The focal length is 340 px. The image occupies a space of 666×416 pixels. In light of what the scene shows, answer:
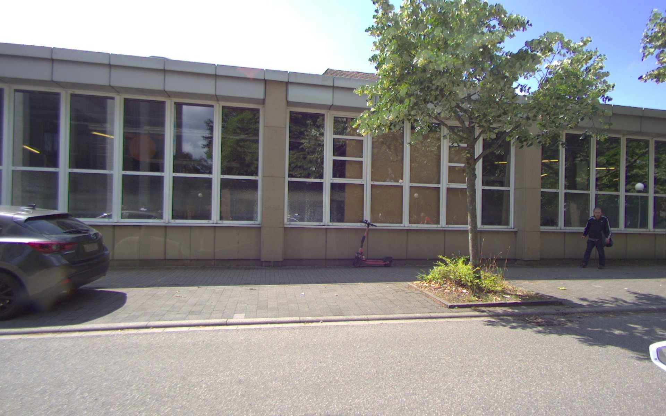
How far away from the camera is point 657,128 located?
36.5 feet

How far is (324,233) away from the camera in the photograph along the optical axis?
933 centimetres

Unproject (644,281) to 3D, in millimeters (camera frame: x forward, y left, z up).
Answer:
(7785, -7049, -1551)

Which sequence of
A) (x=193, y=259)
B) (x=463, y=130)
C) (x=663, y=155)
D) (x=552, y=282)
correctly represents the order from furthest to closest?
(x=663, y=155) > (x=193, y=259) > (x=552, y=282) > (x=463, y=130)

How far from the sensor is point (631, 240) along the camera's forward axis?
11.4 metres

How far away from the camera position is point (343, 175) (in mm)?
9638

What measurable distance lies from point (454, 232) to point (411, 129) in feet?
14.6

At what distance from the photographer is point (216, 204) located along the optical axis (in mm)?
9009

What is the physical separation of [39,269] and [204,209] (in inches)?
203

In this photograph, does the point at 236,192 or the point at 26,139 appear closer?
the point at 236,192

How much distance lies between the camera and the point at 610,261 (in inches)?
425

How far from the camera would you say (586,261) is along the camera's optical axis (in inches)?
398

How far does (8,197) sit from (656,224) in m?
19.6

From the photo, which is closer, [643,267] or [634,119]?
[643,267]

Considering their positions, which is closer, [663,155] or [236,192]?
[236,192]

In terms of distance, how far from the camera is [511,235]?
34.3ft

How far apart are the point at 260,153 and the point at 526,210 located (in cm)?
787

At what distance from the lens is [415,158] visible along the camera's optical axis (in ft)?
33.1

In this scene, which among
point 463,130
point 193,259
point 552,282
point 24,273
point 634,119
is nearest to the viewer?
point 24,273

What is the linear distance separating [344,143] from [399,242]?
123 inches

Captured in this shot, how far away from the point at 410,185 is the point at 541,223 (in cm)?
584

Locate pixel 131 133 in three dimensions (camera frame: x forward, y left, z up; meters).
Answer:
(12.04, 7.20, 2.62)

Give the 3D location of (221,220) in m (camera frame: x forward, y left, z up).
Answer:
(8.92, 2.99, -0.25)
